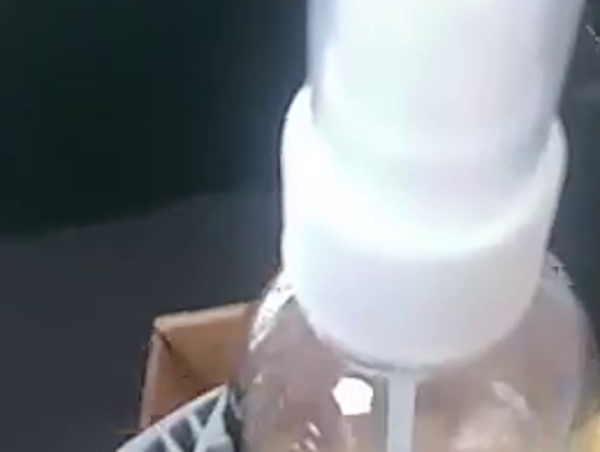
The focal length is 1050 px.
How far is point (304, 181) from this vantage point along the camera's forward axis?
8.9cm

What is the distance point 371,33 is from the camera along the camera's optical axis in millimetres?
74

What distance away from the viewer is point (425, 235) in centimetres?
8.6

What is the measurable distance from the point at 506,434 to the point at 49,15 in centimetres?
62.0

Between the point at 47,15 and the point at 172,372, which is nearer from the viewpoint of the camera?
the point at 172,372

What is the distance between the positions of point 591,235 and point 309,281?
0.39 metres

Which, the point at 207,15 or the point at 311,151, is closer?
the point at 311,151

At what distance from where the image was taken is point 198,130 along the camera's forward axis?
0.74 m

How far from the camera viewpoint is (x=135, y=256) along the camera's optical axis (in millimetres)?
522

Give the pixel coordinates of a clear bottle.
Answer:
(411, 346)

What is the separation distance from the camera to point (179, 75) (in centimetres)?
70.8

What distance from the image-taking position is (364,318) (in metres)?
0.10

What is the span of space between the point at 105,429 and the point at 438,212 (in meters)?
0.38

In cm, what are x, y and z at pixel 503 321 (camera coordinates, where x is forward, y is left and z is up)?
(9.8, -1.9, -0.9)

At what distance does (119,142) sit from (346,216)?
2.240 ft

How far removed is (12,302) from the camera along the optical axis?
0.52 meters

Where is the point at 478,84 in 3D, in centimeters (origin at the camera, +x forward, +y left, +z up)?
(7.6, -1.3, 1.0)
